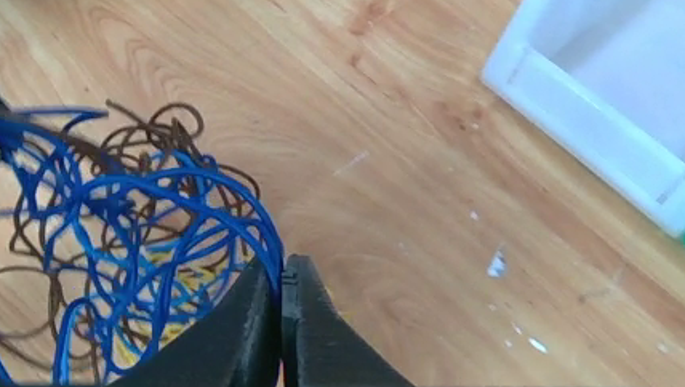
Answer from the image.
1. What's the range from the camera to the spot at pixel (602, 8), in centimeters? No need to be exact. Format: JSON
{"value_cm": 38}
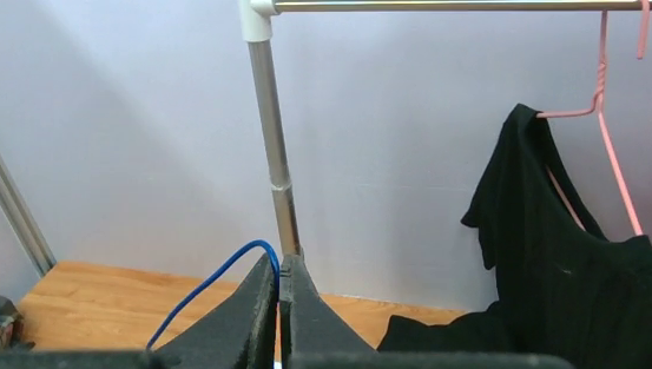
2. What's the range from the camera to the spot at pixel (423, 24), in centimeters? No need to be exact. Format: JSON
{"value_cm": 60}
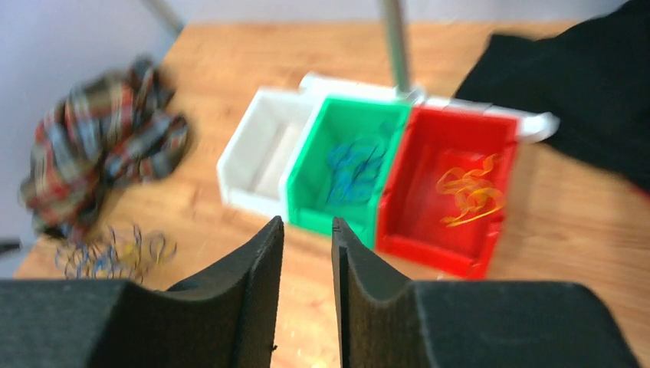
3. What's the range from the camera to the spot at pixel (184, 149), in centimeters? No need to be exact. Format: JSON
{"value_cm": 62}
